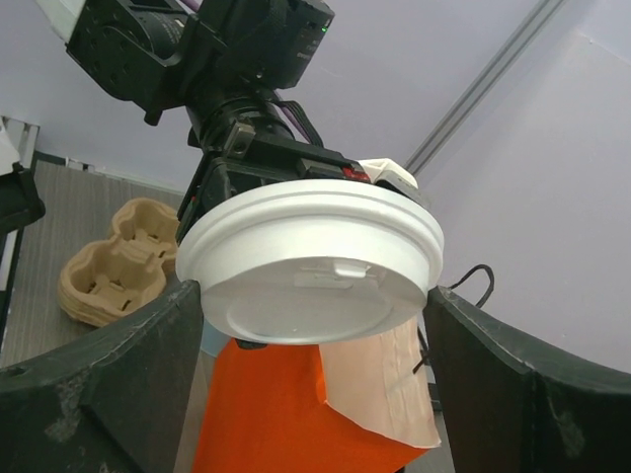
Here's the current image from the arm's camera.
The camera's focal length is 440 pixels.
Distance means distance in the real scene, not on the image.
How far apart, point to point, are point (299, 44) and point (22, 282)? Answer: 47.0 centimeters.
Which is farther away in this picture, point (67, 184) or point (22, 282)? Answer: Point (67, 184).
Depth of point (487, 290) from the viewer? Answer: 79.6 centimeters.
Distance of point (472, 348) from the lens? Answer: 10.2 centimeters.
Under 11 centimeters from the camera, point (299, 44)? True or false? Answer: False.
At what distance from the camera does point (160, 339) appear? Answer: 10.8 centimeters.
What's the z-distance of point (446, 388) from the camera? Answer: 12.2 centimeters.
